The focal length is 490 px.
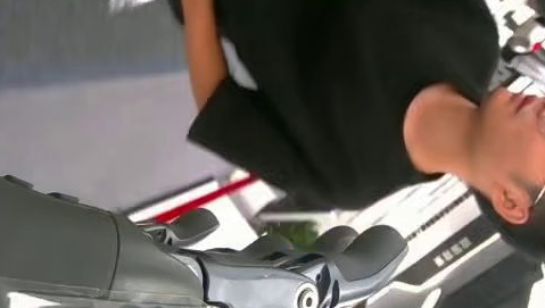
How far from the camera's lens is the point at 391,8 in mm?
718

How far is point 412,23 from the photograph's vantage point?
71.6 cm

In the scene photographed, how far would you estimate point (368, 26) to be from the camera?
0.720 metres

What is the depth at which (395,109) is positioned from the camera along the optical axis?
726 millimetres

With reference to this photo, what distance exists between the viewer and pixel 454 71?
0.715 metres

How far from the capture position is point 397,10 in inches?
28.26

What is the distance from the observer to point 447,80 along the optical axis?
714mm

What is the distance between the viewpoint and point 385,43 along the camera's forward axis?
0.716 m

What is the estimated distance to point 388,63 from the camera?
0.718 m
